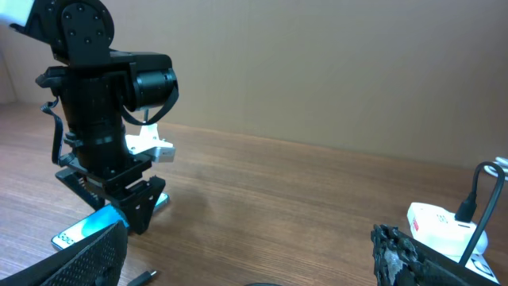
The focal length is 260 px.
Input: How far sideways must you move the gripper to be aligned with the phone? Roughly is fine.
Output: 20 cm to the left
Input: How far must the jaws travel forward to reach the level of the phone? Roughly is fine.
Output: 21 cm
